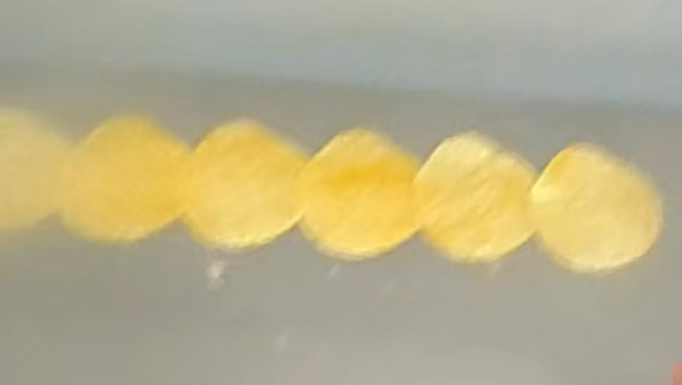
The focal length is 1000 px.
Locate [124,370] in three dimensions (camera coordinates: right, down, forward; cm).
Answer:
(-11.6, 9.6, 53.1)

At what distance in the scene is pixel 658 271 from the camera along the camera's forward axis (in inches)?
23.16

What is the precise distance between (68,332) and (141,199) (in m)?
0.09

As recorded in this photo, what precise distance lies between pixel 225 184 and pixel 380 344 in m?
0.14

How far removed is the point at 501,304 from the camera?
1.875ft

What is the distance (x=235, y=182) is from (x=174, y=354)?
118 millimetres

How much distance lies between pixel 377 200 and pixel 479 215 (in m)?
0.06

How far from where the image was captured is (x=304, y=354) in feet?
1.78

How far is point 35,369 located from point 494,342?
25.2 centimetres

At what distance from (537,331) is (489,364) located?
3.7 cm

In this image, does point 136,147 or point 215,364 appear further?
point 136,147

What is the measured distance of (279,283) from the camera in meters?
0.57

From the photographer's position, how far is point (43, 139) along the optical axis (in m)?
0.61

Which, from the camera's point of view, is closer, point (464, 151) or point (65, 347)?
point (65, 347)

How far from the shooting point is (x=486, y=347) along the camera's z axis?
0.55 m

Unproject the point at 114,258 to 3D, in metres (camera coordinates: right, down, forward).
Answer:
(-0.129, 0.038, 0.569)

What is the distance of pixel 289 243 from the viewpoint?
1.922ft

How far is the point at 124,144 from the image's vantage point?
60.9 cm

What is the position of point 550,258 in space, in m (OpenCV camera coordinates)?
(0.125, 0.040, 0.589)

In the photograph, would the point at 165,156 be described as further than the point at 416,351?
Yes

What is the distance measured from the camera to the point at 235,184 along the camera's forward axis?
60.4cm
